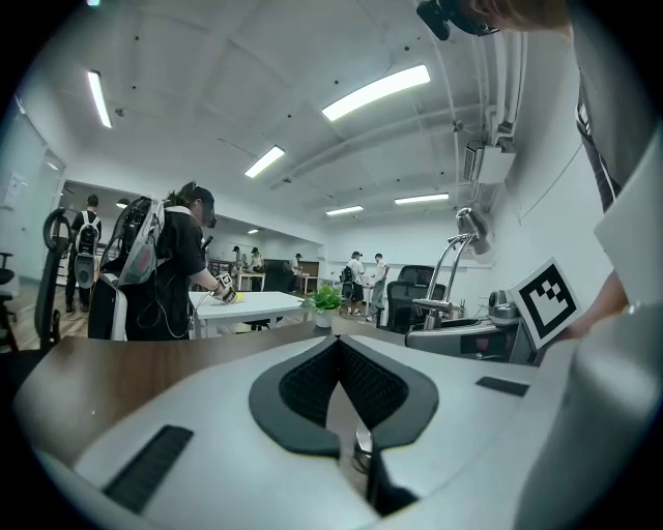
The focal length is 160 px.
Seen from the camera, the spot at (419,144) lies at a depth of 7.2ft.
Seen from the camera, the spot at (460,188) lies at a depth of 9.3ft.
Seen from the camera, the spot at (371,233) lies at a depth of 15.9ft.
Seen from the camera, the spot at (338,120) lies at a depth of 6.7ft.
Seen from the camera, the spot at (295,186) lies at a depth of 13.3ft.
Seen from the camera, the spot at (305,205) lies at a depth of 16.6ft.
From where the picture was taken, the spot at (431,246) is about 12.8ft away.
